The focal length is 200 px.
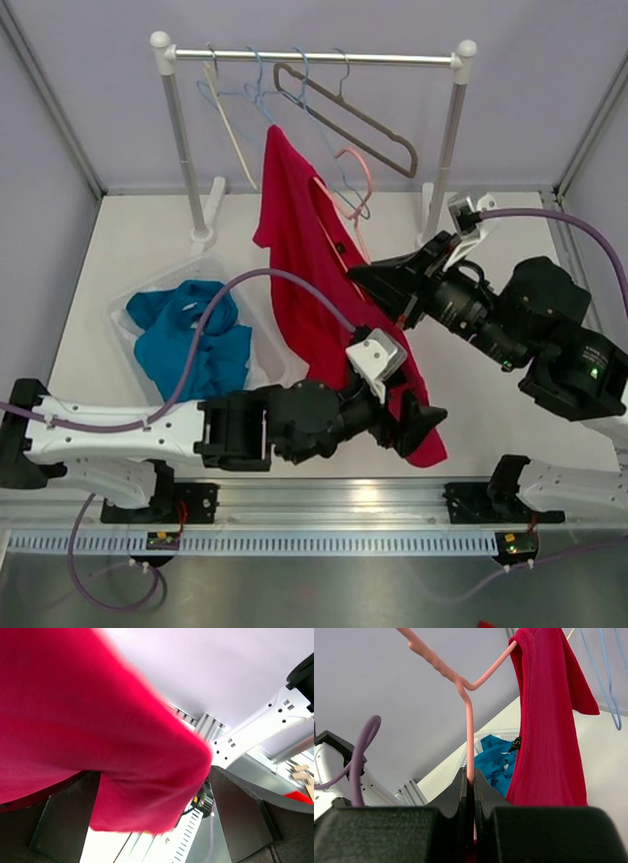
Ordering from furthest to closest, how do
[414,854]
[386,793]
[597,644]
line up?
1. [597,644]
2. [386,793]
3. [414,854]

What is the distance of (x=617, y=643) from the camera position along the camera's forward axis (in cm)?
56.6

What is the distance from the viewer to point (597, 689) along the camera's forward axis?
71.5cm

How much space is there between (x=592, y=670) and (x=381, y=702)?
2.452ft

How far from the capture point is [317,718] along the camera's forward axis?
1.939 feet

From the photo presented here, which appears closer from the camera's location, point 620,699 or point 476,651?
point 620,699

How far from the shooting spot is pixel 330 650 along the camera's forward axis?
54.3 cm

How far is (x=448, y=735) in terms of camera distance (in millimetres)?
888

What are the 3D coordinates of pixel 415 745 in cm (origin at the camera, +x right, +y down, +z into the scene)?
(-23.3, -0.1, 81.7)

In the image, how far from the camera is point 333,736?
39.7 centimetres

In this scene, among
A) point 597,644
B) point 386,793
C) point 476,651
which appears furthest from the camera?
point 476,651

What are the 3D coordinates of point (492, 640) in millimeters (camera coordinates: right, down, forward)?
(89, -440, 813)

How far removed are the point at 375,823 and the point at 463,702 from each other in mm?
854

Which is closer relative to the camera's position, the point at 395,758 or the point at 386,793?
the point at 386,793

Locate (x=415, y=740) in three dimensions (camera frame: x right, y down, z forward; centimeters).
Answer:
(-22.9, -2.1, 80.9)

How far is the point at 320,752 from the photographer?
0.352 m

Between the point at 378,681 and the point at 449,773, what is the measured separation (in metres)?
0.430

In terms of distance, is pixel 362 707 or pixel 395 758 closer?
pixel 362 707

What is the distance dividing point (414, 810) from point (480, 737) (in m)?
0.699

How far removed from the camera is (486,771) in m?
0.611

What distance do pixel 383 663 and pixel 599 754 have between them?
746mm

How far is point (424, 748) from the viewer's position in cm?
84.8

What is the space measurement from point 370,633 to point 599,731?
0.797 m
